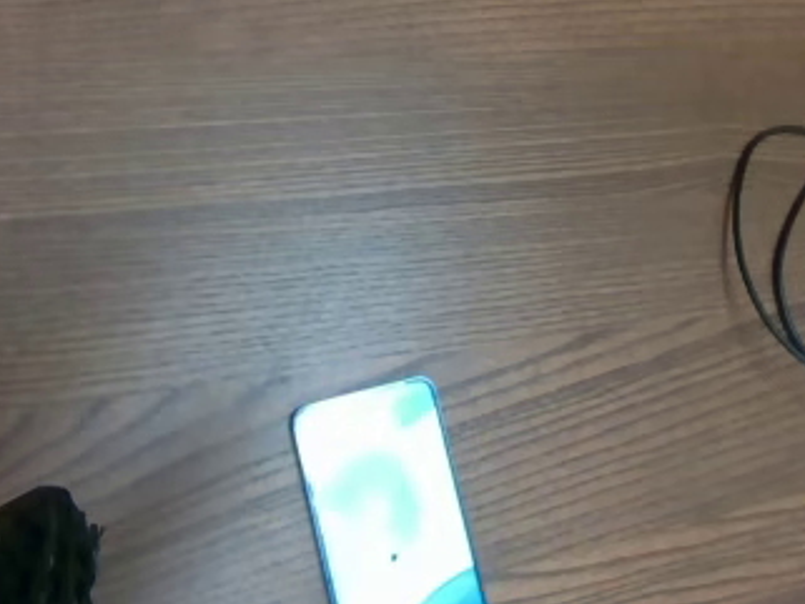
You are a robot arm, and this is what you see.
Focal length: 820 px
* **left/right shift for the phone located at 372,439:** 57 millimetres to the left
* **the phone located at 372,439 distance to camera:** 414 millimetres
